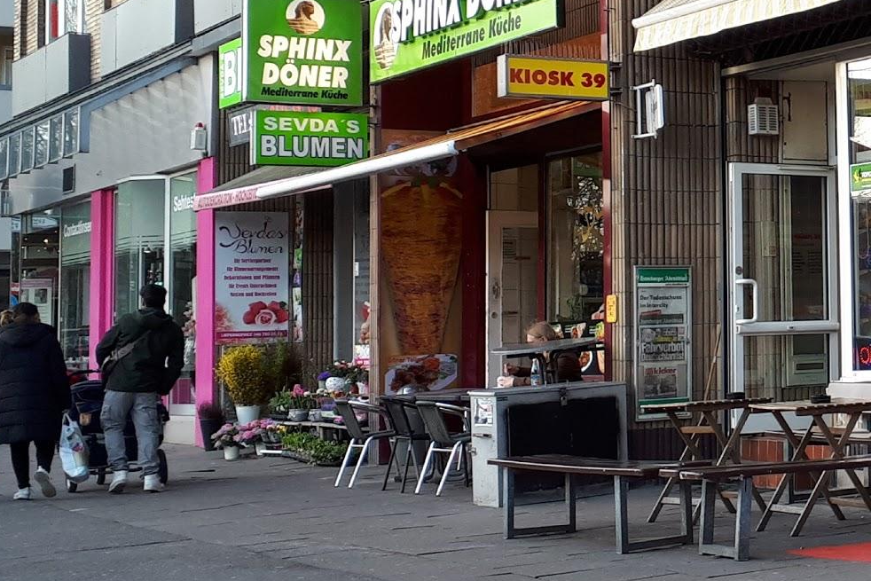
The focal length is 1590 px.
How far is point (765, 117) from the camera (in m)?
12.344
